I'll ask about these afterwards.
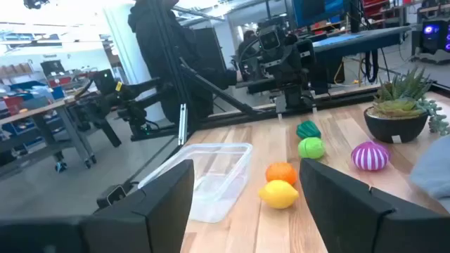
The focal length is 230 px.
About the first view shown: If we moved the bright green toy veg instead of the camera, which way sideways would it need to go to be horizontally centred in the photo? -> Left
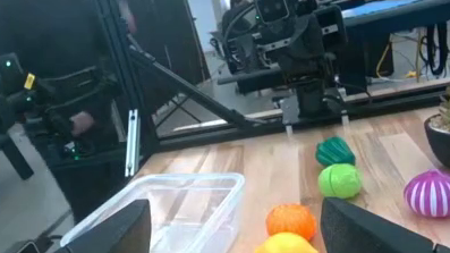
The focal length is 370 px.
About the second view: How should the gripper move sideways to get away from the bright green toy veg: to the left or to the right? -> Left
